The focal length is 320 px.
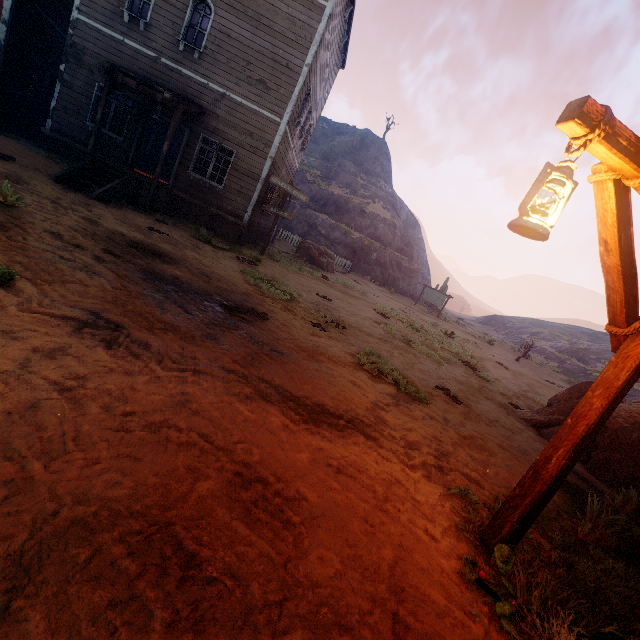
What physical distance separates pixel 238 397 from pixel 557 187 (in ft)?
10.1

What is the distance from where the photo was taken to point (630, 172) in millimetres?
1914

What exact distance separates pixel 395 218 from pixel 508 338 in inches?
913

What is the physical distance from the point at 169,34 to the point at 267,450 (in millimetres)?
14946

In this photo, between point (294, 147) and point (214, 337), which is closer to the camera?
point (214, 337)

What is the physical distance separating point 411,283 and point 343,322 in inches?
1106

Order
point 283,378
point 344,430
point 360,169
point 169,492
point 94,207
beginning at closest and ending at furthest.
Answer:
point 169,492 → point 344,430 → point 283,378 → point 94,207 → point 360,169

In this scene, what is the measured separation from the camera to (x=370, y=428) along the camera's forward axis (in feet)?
12.9

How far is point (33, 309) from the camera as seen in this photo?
10.2 ft

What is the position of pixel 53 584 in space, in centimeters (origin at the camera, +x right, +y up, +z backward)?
(-115, -114, -138)

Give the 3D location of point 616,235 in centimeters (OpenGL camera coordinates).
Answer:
(198, 56, -213)

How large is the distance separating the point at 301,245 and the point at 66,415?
19.4 m

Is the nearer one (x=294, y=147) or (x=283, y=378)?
(x=283, y=378)

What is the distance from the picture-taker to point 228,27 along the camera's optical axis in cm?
1130

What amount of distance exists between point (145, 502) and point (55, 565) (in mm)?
474

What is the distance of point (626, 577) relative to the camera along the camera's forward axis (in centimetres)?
320

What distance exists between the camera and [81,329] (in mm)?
3195

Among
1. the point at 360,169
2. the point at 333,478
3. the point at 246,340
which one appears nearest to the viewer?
the point at 333,478

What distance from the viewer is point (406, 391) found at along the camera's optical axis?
18.5 ft

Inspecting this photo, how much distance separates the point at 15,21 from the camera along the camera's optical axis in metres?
11.3

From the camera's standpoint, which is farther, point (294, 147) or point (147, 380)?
point (294, 147)

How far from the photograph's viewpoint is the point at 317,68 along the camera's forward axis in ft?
43.1

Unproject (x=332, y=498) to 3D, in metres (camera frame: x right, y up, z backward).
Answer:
(0.10, -1.44, -2.58)
